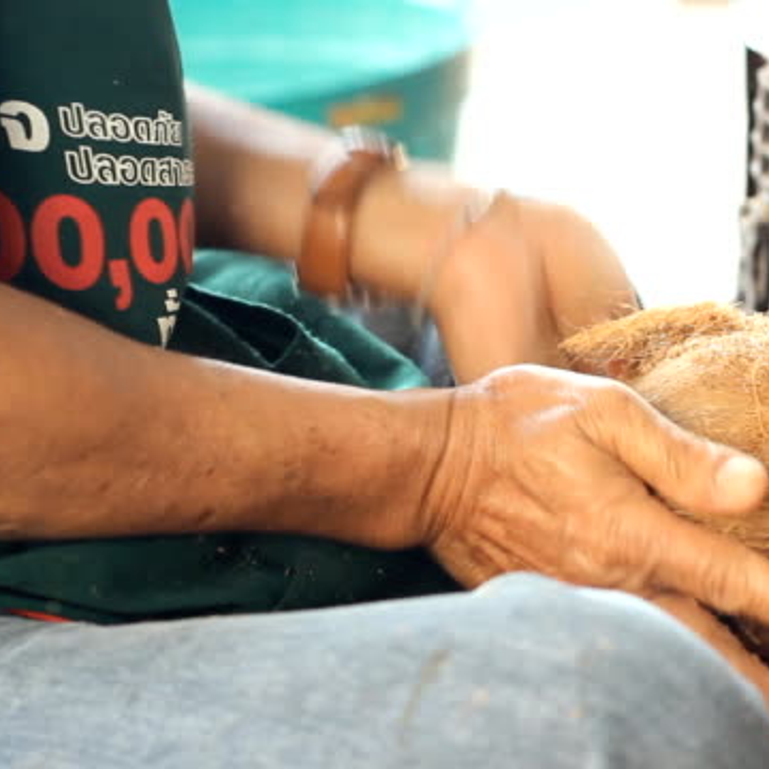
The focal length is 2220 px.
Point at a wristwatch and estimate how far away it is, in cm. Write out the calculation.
Position in the image: (340, 206)
Edge pixels: (312, 293), (368, 129)
Size in the image = sqrt((368 - 312)^2 + (293 - 129)^2) = 173 px
Real size ≈ 7.8 cm
Distance from the camera = focal length * real size / size in the image = 2220 * 7.8 / 173 = 100.1 cm
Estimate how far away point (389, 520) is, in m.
0.832
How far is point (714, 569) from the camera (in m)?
0.799
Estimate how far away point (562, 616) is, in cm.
69.6
